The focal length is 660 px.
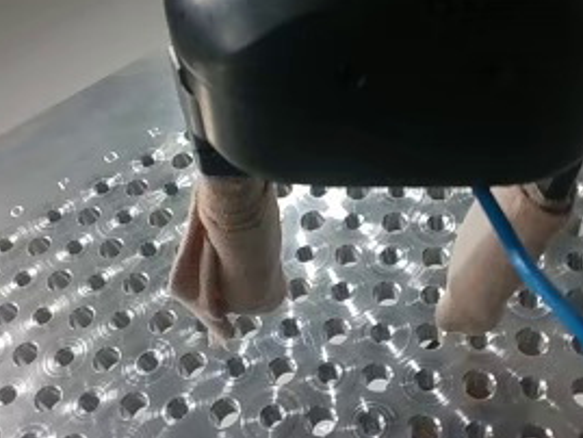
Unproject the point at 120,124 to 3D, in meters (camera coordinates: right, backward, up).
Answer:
(-0.071, -0.280, 0.039)

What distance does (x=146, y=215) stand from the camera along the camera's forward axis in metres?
0.244

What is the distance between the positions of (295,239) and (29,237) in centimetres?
10.1

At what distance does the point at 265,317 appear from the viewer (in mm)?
206

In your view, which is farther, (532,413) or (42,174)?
(42,174)

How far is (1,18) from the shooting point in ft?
1.166

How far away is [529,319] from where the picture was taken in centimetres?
18.6

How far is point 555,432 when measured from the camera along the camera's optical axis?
16.5 centimetres

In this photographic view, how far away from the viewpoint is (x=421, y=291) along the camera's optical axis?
0.657 ft

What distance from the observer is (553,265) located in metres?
0.196

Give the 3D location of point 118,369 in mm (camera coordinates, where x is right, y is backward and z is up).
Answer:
(-53, -205, -47)

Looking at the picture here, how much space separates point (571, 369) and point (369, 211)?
83 millimetres

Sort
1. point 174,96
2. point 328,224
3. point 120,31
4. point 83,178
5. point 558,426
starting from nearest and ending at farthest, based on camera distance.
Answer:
point 558,426 → point 328,224 → point 83,178 → point 174,96 → point 120,31

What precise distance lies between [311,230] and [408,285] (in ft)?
0.133

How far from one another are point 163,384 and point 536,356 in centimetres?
10.9

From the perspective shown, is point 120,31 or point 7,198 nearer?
point 7,198

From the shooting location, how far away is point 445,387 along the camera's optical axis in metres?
0.179

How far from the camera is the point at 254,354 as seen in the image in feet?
0.651

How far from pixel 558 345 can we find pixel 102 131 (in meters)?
0.196

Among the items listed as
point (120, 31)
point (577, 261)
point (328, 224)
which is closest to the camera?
point (577, 261)

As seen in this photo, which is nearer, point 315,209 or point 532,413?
point 532,413

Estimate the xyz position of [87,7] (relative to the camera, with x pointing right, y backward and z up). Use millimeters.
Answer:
(-102, -346, 106)

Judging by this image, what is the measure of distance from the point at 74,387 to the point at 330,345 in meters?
0.080
